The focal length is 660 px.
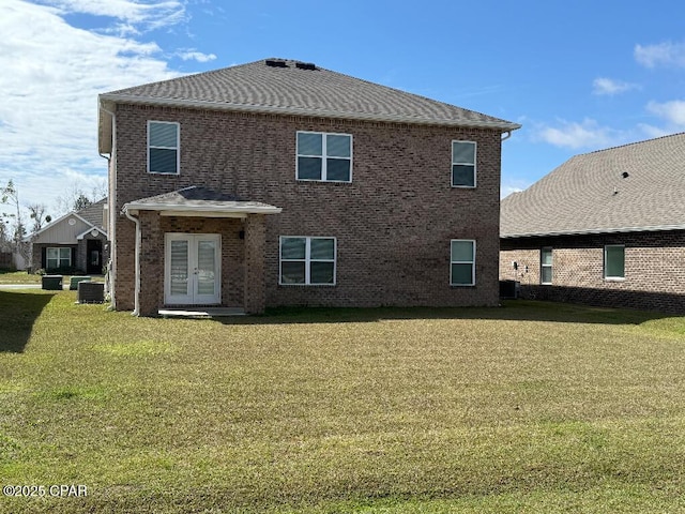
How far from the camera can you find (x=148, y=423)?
6.43 m

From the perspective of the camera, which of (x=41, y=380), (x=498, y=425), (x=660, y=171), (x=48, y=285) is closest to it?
(x=498, y=425)

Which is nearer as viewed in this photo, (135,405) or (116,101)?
(135,405)

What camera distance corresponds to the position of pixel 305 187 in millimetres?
18984

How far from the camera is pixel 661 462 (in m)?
5.63

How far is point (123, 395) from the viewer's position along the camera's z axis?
754 cm

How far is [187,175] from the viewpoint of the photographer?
18.1m

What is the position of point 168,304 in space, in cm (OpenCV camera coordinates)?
(-477, 131, 1822)

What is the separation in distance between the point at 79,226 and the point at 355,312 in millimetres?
37872

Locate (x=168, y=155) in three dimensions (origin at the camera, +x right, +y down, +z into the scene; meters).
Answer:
(-4.70, -2.73, 17.95)

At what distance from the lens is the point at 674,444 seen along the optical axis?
6086mm

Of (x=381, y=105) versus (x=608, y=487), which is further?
(x=381, y=105)

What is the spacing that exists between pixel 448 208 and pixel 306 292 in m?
5.08

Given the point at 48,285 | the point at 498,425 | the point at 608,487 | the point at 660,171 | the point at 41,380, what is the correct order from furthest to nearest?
1. the point at 48,285
2. the point at 660,171
3. the point at 41,380
4. the point at 498,425
5. the point at 608,487

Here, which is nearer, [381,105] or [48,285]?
[381,105]

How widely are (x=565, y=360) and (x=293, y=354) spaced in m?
4.37

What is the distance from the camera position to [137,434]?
6070mm

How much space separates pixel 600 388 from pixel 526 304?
14.3 m

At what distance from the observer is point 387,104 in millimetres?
20328

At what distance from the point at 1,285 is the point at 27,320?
20.6 metres

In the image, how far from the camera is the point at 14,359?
9.70 m

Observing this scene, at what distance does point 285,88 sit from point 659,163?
13.8 m

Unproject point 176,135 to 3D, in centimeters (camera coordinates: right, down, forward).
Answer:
(-450, -329, 1797)
